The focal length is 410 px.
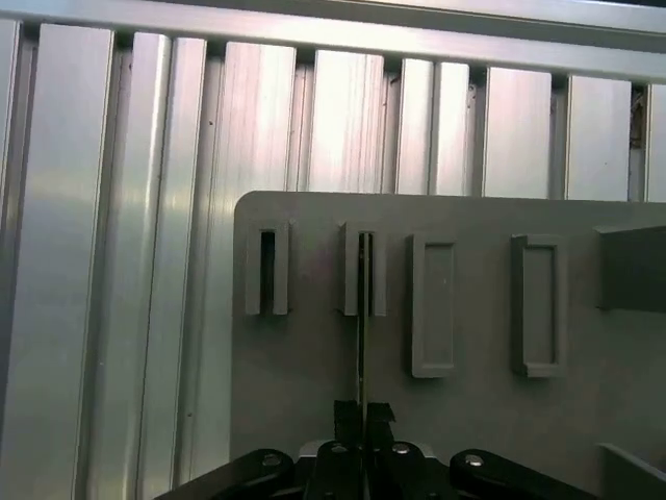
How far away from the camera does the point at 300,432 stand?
17.0cm

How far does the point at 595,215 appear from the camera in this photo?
0.183 metres

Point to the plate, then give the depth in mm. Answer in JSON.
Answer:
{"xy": [311, 385], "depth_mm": 171}

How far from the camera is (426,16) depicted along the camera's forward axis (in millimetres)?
188

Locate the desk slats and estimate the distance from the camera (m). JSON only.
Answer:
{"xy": [103, 261], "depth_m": 0.177}

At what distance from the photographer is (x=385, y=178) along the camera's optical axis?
18.6 centimetres

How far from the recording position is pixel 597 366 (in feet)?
0.589

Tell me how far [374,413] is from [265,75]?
0.148 m

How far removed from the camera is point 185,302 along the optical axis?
17.8 cm

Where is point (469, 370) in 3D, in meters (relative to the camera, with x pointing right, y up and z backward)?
(0.059, -0.049, -0.175)

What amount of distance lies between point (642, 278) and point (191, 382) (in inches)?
7.45

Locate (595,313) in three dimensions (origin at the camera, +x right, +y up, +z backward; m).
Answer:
(0.117, -0.025, -0.180)

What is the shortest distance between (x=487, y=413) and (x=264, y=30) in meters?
0.194

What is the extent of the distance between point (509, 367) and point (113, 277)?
0.174 m

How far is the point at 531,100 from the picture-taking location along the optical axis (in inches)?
7.49

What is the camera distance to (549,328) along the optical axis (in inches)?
6.72
